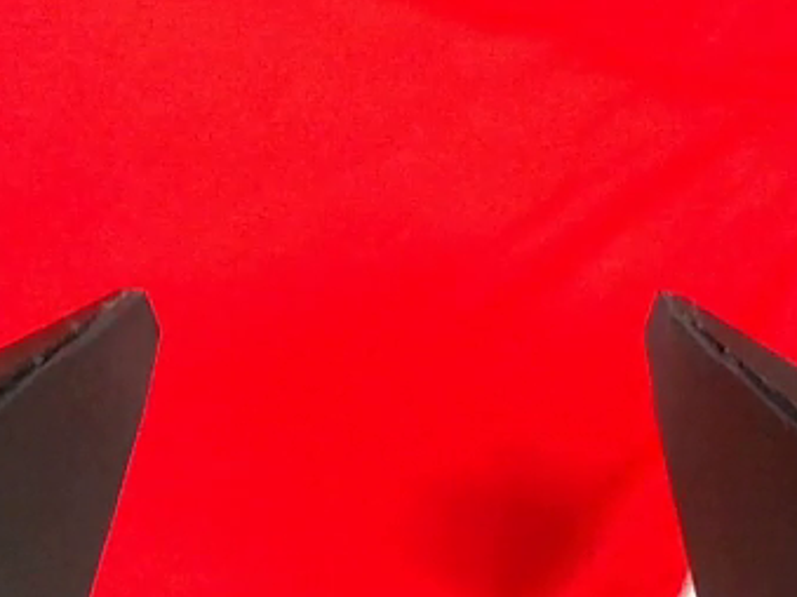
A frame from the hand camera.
How far ahead along the tool axis is the cloth at (398, 38) from the TCP? (Unit: cm)
Around 19.1 cm
Relative to the gripper, how far over to the left or right is the cloth at (398, 38)? (Unit: cm)
Left by 1.0 cm
